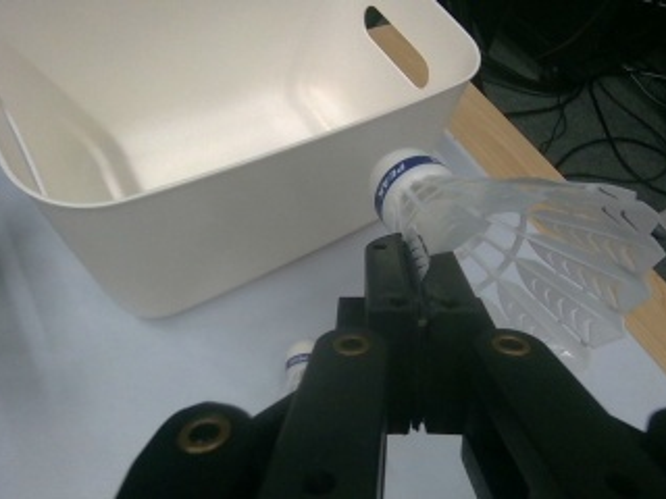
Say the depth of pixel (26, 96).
Somewhere near 292 millimetres.
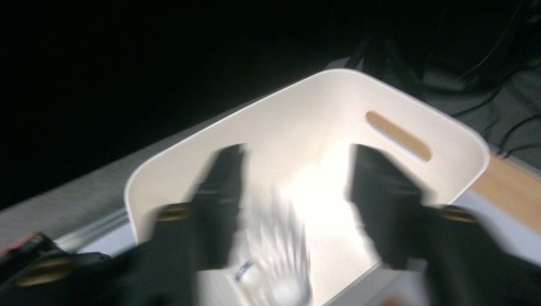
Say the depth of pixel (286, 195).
Somewhere near 374 millimetres.
